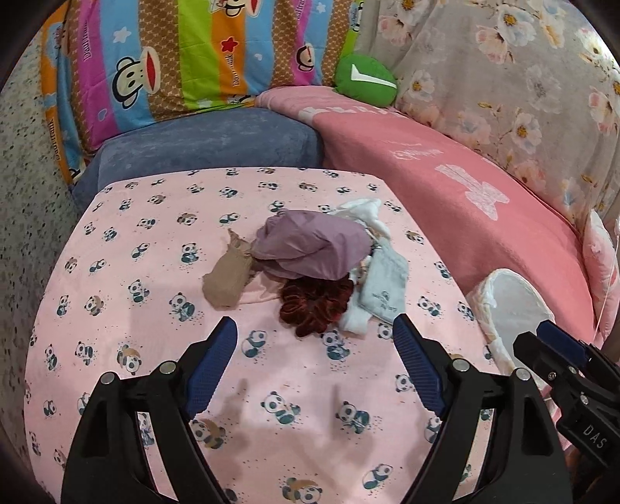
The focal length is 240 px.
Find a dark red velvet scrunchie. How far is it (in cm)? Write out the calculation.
Position in the image: (316, 306)
Edges: (280, 308), (347, 305)
Apparent size = √((347 - 280)² + (308 - 305)²) = 67 px
Physical size ≈ 6.8 cm
Distance = focal length · physical size / apparent size = 240 · 6.8 / 67 = 24.4 cm
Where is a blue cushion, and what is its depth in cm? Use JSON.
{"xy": [209, 143], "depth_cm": 55.1}
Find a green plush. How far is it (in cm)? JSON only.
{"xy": [364, 79], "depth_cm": 96.7}
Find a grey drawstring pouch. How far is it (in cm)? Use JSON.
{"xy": [385, 287], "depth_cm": 27.8}
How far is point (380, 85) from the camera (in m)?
0.986
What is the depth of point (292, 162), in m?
0.727
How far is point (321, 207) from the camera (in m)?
0.398
